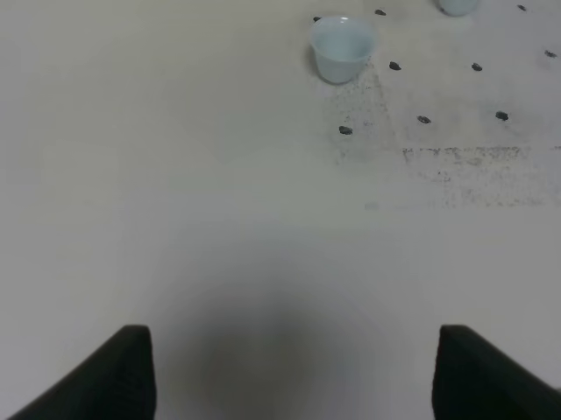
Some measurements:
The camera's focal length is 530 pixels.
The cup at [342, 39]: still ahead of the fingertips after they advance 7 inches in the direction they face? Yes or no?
yes
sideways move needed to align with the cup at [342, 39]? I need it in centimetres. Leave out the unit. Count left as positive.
-4.9
